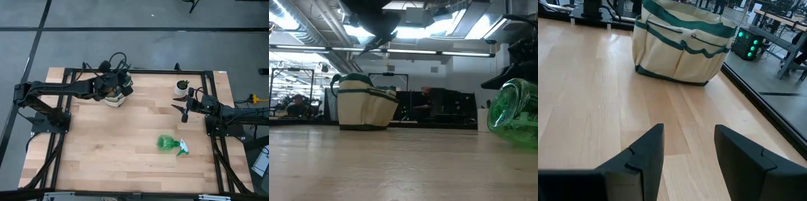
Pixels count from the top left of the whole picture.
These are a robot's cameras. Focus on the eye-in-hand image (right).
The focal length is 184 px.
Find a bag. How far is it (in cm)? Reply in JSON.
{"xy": [681, 42], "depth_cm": 33.2}
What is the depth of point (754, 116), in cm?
38.2
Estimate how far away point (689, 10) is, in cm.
39.3
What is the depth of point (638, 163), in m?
0.062
